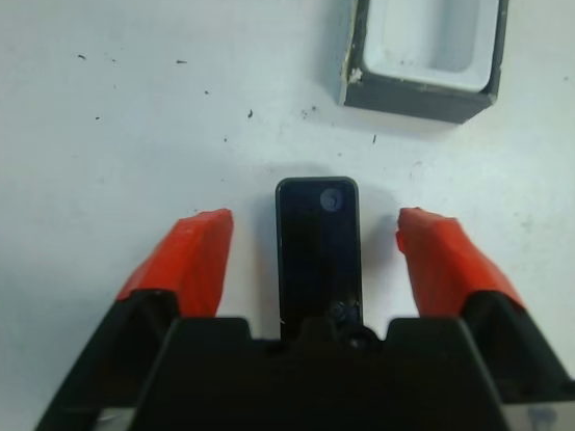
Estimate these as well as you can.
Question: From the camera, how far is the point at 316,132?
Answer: Approximately 11.9 centimeters.

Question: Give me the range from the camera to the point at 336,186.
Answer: I'd say 10.5 centimeters.

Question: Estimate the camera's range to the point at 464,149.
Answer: About 11.8 centimeters.

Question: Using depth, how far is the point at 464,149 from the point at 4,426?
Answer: Roughly 20.3 centimeters.

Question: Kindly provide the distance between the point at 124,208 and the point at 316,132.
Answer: Around 7.6 centimeters.

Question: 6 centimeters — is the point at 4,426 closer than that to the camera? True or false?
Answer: False

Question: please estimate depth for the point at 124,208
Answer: The point at 124,208 sits about 11.8 centimeters away.

